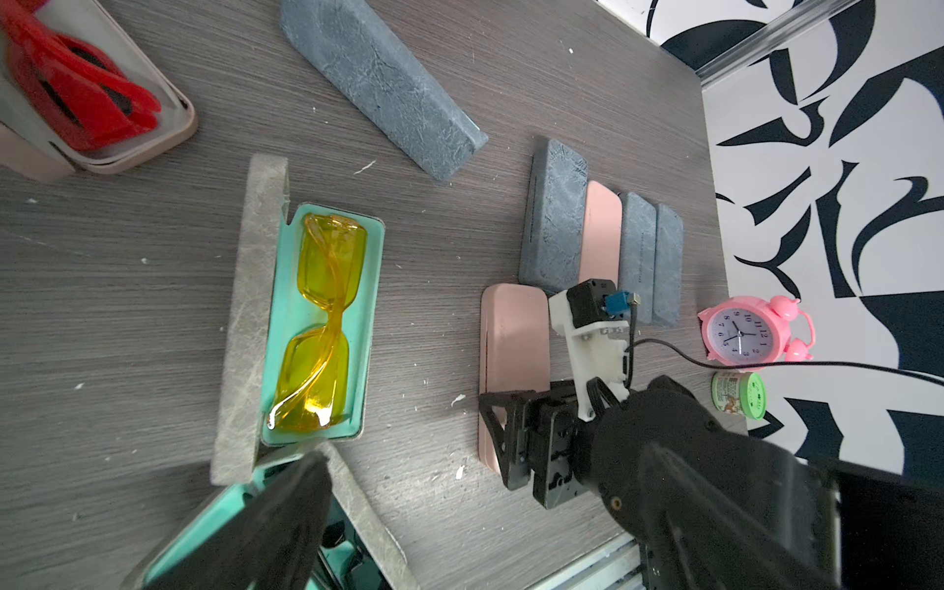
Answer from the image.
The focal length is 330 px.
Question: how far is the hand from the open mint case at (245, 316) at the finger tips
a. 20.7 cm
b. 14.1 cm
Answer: b

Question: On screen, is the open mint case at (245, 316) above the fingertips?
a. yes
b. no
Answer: a

